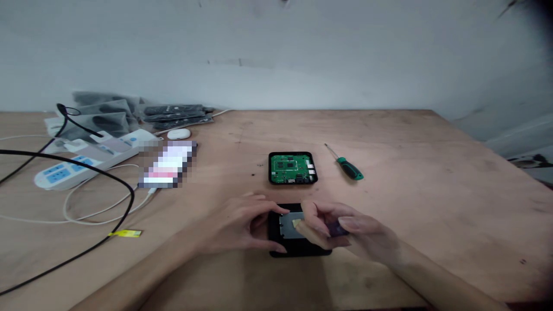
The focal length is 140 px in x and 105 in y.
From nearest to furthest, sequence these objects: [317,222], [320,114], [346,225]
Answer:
[346,225] → [317,222] → [320,114]

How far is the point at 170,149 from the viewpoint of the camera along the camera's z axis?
0.348 metres

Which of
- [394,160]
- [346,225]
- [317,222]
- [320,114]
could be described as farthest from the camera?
[320,114]

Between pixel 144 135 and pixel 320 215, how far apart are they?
19.76 inches

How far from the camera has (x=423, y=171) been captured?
0.342m

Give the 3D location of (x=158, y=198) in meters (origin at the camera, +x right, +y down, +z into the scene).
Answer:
(-0.256, 0.122, 0.295)

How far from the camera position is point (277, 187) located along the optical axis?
307 millimetres

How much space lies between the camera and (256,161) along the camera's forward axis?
0.354 meters

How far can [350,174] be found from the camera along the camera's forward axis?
0.319 metres

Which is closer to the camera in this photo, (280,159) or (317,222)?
(317,222)

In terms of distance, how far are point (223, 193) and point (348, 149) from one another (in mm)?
358

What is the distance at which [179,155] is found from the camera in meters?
0.364

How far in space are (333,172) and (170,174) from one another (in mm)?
413

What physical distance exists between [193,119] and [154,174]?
0.235 m

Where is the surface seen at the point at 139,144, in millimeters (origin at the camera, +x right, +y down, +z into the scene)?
(-361, -42, 361)

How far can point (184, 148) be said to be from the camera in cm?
37.7

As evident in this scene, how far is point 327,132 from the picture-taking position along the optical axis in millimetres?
430

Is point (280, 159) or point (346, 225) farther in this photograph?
point (280, 159)

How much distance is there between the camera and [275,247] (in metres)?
0.215

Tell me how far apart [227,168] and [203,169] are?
6.1 cm

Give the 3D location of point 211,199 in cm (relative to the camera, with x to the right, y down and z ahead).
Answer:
(-13.9, 12.2, 29.3)

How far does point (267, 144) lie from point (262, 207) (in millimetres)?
232
